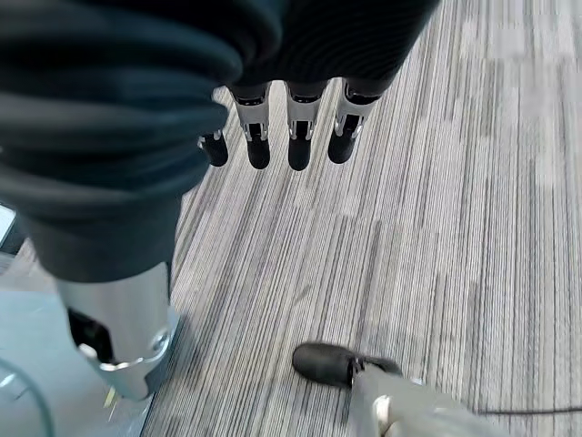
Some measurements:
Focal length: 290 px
whats closer to the camera the spot at pixel x=454, y=318 or the spot at pixel x=258, y=101
=> spot at pixel x=258, y=101
Kindly provide the distance between the spot at pixel x=187, y=243 and the spot at pixel x=450, y=320. In mm, please. Number only.
=> 532
camera to the spot at pixel x=187, y=243 distance pls
In mm, please. Number only.
=> 627
Is the spot at pixel x=401, y=130 nearer than 300 millimetres to the camera or not? Yes or no?
=> no
How far away from the viewer does the spot at pixel x=450, y=320 sit (mm)? Number only.
=> 510
Find the depth of the spot at pixel x=352, y=207. In mm, please. Number only.
=> 600
